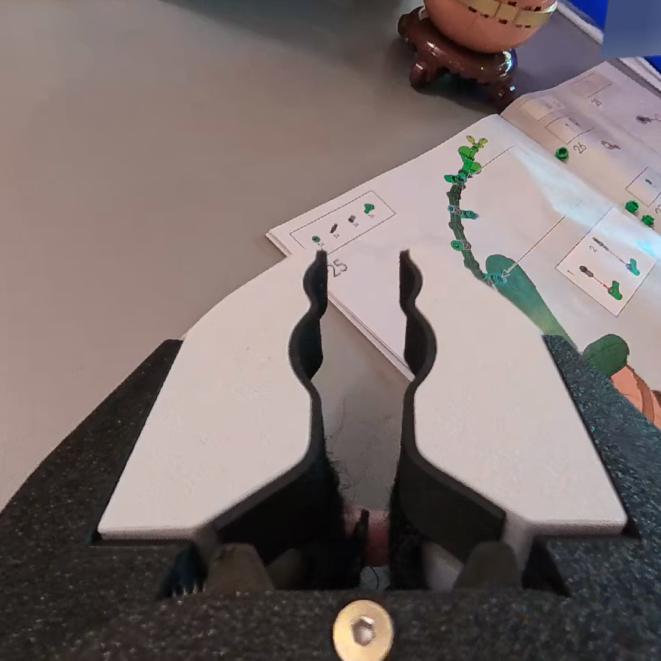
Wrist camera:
Query: Tell me how far into the scene the surface at x=146, y=302 sits, measured from the camera.
Result: approximately 7.0 inches
Query: The surface at x=385, y=196: how much farther than the surface at x=178, y=542?
Result: approximately 6.7 inches
Query: Tell me the distance between the camera and the surface at x=336, y=452.
Result: approximately 6.6 inches
